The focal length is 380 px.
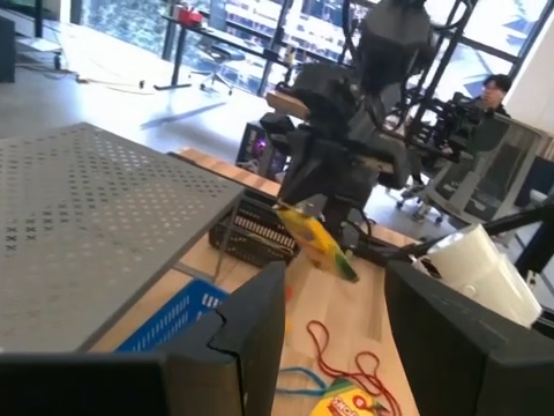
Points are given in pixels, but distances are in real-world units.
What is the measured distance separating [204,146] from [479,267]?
9.466ft

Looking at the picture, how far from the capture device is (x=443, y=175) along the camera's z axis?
251.0cm

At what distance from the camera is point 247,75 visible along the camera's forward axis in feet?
14.86

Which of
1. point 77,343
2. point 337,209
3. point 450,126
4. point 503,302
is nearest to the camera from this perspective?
point 77,343

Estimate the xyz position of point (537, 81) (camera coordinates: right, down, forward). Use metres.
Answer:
(2.506, -1.218, 3.392)

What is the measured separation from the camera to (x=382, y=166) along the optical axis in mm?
361

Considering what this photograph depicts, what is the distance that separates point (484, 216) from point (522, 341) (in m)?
2.65

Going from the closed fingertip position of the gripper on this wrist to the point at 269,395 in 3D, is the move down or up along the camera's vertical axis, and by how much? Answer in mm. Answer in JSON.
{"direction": "down", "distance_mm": 21}

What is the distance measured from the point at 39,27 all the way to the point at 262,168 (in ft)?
11.62

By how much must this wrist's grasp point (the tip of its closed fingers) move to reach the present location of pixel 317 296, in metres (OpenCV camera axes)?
(0.046, 0.117, 0.469)

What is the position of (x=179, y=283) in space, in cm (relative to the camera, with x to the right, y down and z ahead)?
(-13.1, 10.3, 51.7)

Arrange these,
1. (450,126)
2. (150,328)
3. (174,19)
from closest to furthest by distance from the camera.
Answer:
(150,328), (450,126), (174,19)

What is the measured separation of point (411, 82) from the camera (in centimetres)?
46.8

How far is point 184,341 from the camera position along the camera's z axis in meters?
0.06

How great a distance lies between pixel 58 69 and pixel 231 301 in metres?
4.52

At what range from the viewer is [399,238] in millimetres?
841

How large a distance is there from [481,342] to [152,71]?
4.93 m

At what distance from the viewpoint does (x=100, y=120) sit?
9.961ft

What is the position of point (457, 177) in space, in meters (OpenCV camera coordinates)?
(1.213, -0.205, 2.415)

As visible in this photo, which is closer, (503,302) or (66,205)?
(66,205)

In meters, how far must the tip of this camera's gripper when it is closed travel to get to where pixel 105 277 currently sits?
0.22

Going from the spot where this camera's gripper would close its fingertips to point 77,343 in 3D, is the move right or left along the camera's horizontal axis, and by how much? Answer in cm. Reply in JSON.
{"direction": "left", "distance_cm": 13.1}

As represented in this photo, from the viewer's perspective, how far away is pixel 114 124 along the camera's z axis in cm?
304.4

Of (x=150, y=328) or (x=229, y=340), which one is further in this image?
(x=150, y=328)

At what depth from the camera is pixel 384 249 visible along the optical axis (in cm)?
73.1

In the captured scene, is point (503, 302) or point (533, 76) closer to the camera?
point (503, 302)

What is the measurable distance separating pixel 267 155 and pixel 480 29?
2.74m
